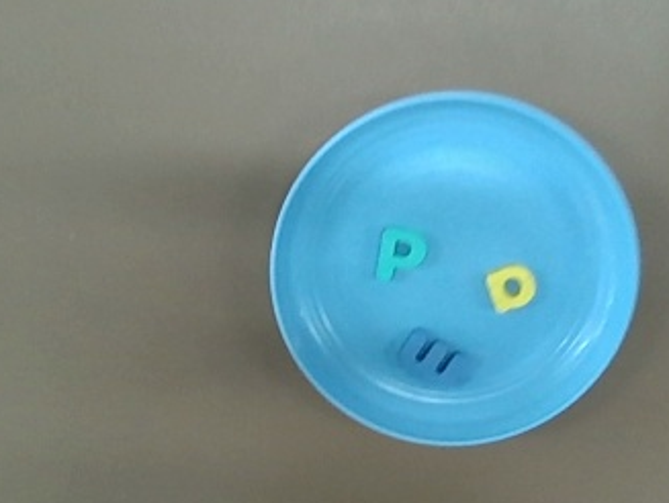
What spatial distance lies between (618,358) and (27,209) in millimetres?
349

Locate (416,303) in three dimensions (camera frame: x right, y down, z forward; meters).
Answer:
(0.046, 0.029, 0.446)

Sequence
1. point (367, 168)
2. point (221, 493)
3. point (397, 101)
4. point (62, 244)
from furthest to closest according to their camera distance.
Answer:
point (221, 493)
point (62, 244)
point (367, 168)
point (397, 101)

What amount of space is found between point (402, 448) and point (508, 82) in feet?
0.728

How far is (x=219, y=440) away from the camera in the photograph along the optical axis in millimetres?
483

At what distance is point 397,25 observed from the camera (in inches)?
16.46

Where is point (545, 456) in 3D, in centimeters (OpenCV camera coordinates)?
(12.7, 12.4, 46.8)

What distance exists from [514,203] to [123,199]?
21.8 centimetres

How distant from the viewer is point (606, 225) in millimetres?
417

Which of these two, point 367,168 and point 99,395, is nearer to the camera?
point 367,168

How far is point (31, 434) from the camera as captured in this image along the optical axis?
49.1cm

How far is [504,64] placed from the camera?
0.418m

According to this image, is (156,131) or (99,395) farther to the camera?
(99,395)

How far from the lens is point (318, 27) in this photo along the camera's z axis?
422 mm

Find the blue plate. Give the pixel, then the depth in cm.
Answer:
(459, 144), 42.3 cm

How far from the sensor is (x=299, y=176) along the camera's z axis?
1.363 feet

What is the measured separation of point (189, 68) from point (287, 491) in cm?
25.7

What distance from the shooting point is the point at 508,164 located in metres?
0.424
